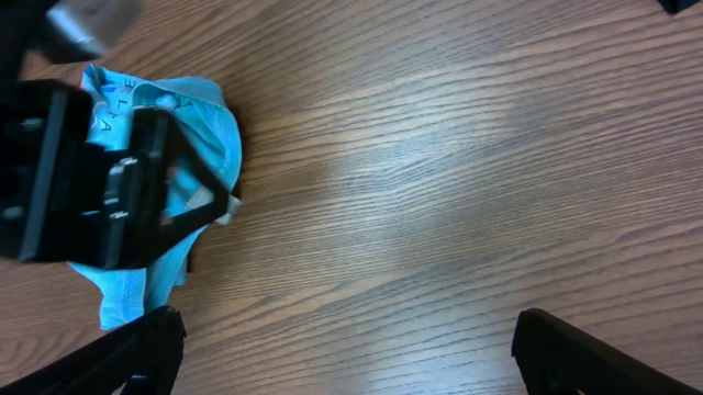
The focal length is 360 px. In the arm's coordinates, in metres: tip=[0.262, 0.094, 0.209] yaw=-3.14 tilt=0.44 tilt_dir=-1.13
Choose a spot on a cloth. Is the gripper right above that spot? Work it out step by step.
Cloth: at (135, 290)
Going straight down, the gripper lands at: (398, 228)
Gap right in the image ≈ -0.200 m
Gap up in the image ≈ -0.047 m
Image right, in the arm's axes = (cos(yaw), sin(yaw)) = (cos(-3.14), sin(-3.14)) = (-1.000, -0.002)
Image up, in the arm's axes = (-sin(yaw), cos(yaw)) = (0.002, -1.000)
Move = gap right * image right + gap up * image up = -0.200 * (-1.000, -0.002) + (-0.047) * (0.002, -1.000) = (0.200, 0.047) m
Target = tip + move = (0.262, 0.094) + (0.200, 0.047) = (0.462, 0.141) m
Distance to move = sqrt(0.200^2 + 0.047^2) = 0.205 m
Lined up (within 0.02 m)? 0.205 >= 0.02, so no
